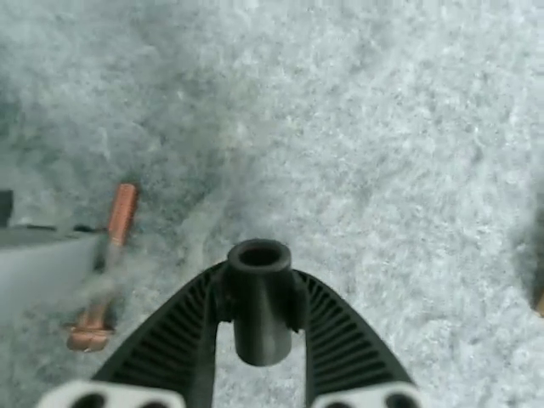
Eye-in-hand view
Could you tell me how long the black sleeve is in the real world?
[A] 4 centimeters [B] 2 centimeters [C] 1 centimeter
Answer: A
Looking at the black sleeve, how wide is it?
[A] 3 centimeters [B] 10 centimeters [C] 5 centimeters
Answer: A
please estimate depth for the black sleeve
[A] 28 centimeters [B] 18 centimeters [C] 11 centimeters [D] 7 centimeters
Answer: C
